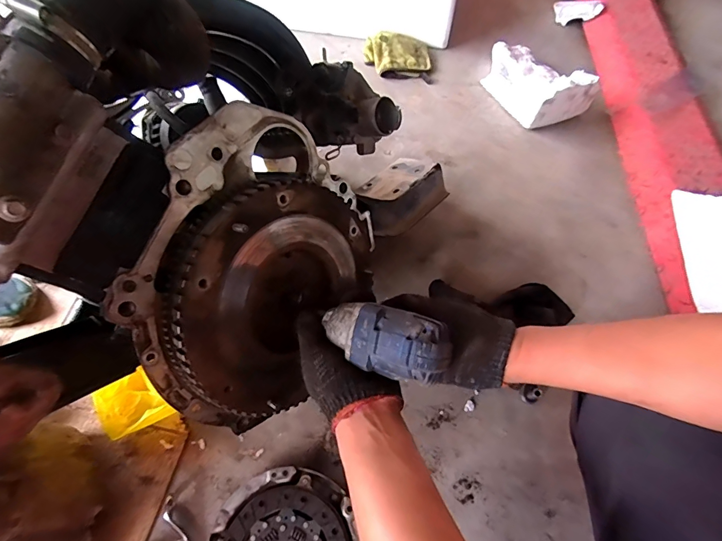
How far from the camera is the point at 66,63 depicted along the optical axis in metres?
0.214

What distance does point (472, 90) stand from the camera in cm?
111.0

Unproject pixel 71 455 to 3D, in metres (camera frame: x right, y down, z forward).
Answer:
(-0.400, 0.256, 0.532)

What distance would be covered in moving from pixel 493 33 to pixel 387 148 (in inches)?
20.94

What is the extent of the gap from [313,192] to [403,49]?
3.097 feet

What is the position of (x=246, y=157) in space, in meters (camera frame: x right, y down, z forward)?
(-0.112, -0.111, 0.378)

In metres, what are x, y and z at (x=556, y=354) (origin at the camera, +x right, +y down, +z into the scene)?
(0.173, 0.075, 0.342)

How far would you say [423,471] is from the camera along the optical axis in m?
0.316

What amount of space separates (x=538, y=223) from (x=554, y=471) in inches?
20.19

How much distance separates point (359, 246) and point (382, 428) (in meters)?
0.222

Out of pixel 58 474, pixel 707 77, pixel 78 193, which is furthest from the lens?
pixel 707 77

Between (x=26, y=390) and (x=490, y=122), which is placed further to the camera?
(x=490, y=122)

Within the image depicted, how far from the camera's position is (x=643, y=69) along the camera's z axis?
108.1cm

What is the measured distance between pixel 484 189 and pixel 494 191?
0.080 feet

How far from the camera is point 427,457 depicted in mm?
647

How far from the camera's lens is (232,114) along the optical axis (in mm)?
357

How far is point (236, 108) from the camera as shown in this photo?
0.361 metres

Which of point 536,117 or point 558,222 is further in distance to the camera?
point 536,117

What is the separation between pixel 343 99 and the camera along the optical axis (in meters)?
0.507

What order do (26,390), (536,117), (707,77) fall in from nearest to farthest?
1. (26,390)
2. (536,117)
3. (707,77)

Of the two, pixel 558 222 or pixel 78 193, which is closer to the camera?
pixel 78 193

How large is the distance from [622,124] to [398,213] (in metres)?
0.729

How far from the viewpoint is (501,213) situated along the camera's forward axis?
89.2 cm
